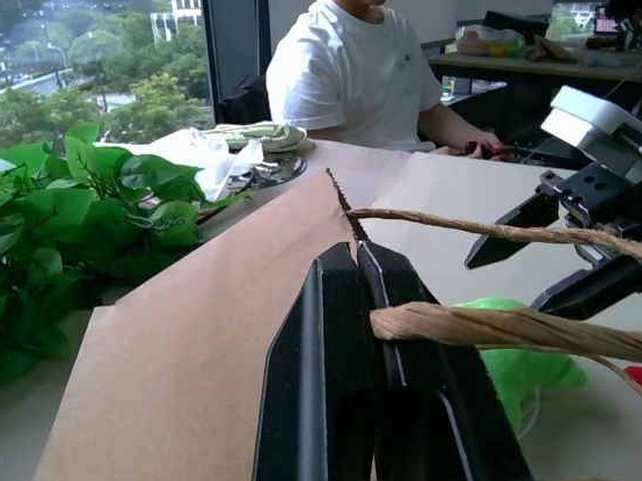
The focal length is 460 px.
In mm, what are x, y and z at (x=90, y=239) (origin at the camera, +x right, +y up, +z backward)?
(-182, 1, -360)

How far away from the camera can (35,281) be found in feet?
1.046

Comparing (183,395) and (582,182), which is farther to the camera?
(582,182)

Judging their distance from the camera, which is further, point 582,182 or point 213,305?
point 582,182

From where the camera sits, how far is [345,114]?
0.927 metres

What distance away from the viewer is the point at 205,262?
16.9 cm

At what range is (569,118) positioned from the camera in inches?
9.07

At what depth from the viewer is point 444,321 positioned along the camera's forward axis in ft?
0.206

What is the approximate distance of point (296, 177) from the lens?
62.9 cm

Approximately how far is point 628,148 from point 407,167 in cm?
44.6

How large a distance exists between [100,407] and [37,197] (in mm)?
259

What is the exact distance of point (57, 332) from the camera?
12.69 inches

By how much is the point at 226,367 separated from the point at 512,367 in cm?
16.9

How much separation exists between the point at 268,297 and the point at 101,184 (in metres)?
0.338

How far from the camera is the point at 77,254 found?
358mm

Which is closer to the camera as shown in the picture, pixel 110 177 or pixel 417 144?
pixel 110 177

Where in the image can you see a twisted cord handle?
(494, 327)

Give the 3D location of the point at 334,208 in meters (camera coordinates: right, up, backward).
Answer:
(0.004, 0.010, -0.142)
